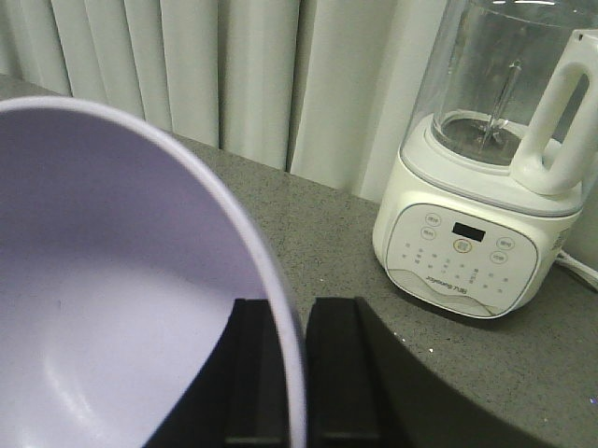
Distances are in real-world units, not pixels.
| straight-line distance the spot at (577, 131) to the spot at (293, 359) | 43.3 centimeters |
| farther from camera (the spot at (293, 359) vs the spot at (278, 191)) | The spot at (278, 191) |
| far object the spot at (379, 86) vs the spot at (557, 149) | The spot at (379, 86) |
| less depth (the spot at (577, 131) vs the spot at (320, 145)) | The spot at (577, 131) |
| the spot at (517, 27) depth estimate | 42.1 centimeters |
